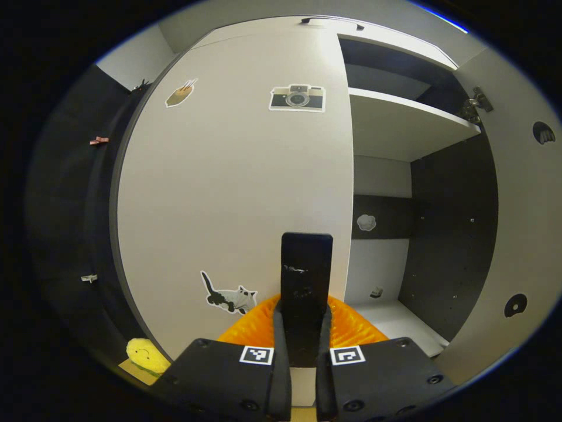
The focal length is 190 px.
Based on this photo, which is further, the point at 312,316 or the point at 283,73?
the point at 283,73

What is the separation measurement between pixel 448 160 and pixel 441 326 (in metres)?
0.38

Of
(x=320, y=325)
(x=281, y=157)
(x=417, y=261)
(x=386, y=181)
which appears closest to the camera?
(x=320, y=325)

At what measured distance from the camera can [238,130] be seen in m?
0.15

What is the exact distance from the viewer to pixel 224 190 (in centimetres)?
14.8

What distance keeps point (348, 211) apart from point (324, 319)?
88 mm

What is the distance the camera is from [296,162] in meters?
0.14

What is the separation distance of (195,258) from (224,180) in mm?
81

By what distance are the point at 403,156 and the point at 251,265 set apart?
446 mm

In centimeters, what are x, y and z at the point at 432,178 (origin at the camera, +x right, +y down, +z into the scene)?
(32.6, -8.4, 30.9)

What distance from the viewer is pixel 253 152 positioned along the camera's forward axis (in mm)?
145

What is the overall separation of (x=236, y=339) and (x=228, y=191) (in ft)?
0.39

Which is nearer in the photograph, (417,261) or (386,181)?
(417,261)

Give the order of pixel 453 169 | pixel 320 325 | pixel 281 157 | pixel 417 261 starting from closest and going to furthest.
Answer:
pixel 320 325
pixel 281 157
pixel 453 169
pixel 417 261

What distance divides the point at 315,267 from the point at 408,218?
44.4 cm

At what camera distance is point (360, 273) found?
450 millimetres

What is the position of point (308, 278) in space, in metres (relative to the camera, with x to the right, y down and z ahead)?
(0.015, 0.046, 0.107)

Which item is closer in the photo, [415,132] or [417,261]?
[415,132]

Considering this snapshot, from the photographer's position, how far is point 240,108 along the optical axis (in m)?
0.15

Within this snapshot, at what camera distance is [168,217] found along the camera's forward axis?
15.4 cm

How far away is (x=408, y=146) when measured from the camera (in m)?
0.31

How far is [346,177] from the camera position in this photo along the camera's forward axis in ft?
0.45

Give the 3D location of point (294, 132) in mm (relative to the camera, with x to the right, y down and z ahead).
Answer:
(9, -73, 142)
